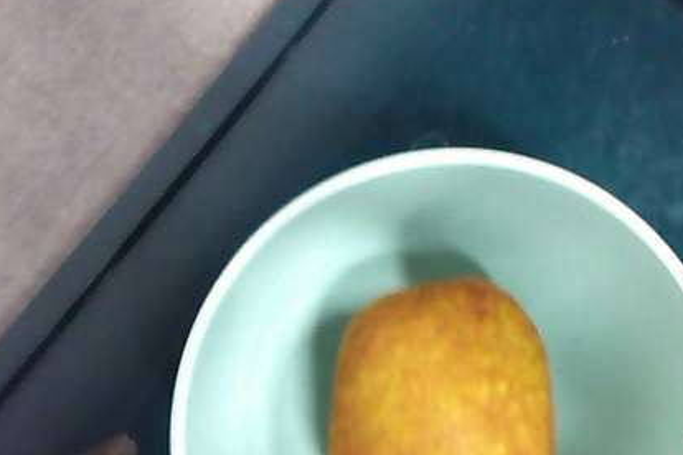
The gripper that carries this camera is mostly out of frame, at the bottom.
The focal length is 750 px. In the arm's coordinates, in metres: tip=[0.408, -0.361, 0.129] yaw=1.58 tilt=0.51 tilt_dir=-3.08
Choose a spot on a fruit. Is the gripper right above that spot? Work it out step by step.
Fruit: at (442, 427)
Where the gripper would land: (428, 434)
Offset right in the image ≈ 0.004 m
Offset up in the image ≈ 0.001 m
Image right, in the arm's axes = (cos(yaw), sin(yaw)) = (cos(1.58), sin(1.58)) = (-0.009, 1.000)
Image up, in the arm's axes = (-sin(yaw), cos(yaw)) = (-1.000, -0.009)
Move = offset right × image right + offset up × image up = 0.004 × (-0.009, 1.000) + 0.001 × (-1.000, -0.009) = (-0.001, 0.004) m
Target = tip + move = (0.408, -0.361) + (-0.001, 0.004) = (0.407, -0.357) m
Length of the move = √((-0.001)² + 0.004²) = 0.004 m
Lined up (within 0.02 m)? 0.004 < 0.02, so yes
